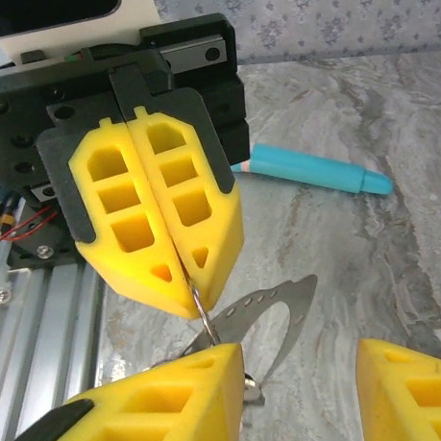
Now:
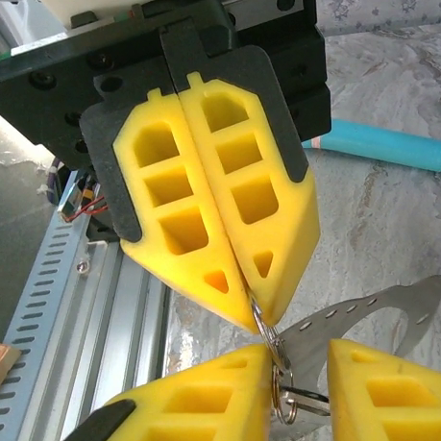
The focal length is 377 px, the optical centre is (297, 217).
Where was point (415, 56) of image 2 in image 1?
[337, 86]
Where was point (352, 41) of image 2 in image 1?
[279, 70]
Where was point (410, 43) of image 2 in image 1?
[333, 74]
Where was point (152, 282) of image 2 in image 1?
[81, 309]
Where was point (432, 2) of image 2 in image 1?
[352, 37]
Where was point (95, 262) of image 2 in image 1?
[17, 291]
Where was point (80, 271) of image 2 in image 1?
[0, 301]
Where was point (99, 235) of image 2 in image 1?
[21, 263]
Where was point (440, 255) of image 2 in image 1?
[358, 268]
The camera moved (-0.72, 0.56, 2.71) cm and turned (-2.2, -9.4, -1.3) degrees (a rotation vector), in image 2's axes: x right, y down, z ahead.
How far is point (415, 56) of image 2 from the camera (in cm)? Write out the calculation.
Same point in image 1: (337, 86)
Lens distortion: small
Without the rotation = (337, 86) rotated by (2.2, 9.4, 1.3) degrees = (406, 67)
Disparity in y = 67 - 56 = 11 px
Pixels from centre = 67 - 217 = -150 px
Depth = (focal length · move down - pixels from centre · move ahead) / disparity = (377 · 0.56 - (-150) · 2.71) / 11 = (211.12 - (-406.5)) / 11 = 617.62 / 11 = 56.1 cm
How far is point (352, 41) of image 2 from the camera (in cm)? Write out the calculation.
Same point in image 1: (279, 70)
Lens distortion: small
Without the rotation = (279, 70) rotated by (2.2, 9.4, 1.3) degrees = (345, 52)
Disparity in y = 52 - 41 = 11 px
Pixels from centre = 52 - 217 = -165 px
Depth = (focal length · move down - pixels from centre · move ahead) / disparity = (377 · 0.56 - (-165) · 2.71) / 11 = (211.12 - (-447.15)) / 11 = 658.27 / 11 = 59.8 cm
